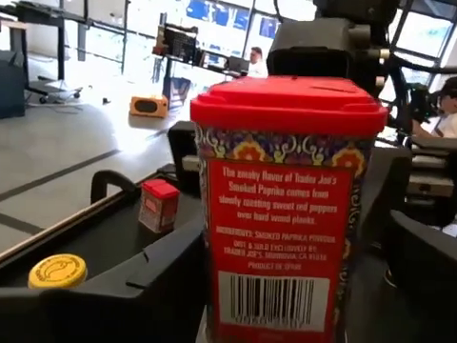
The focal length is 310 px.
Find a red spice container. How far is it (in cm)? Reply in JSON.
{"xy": [160, 193], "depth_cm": 60.7}
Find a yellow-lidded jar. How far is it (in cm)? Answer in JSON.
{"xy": [61, 271], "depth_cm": 32.9}
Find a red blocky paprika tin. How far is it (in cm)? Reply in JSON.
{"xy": [288, 129], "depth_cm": 6.7}
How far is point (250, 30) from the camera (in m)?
3.805
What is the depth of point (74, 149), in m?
2.805
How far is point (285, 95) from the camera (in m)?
0.068
